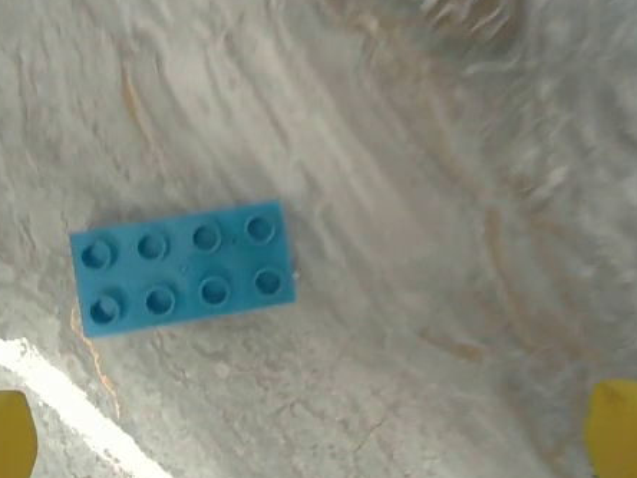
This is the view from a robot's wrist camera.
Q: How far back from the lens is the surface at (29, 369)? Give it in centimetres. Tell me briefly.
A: Estimated at 18.1 cm.
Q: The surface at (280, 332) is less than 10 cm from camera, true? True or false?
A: False.
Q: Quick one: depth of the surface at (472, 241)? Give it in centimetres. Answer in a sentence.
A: It's about 19.8 cm away.
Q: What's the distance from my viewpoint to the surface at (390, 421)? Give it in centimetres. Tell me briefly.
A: Depth: 19.6 cm.
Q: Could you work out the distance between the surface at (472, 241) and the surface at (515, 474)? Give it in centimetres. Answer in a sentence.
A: My estimate is 8.2 cm.
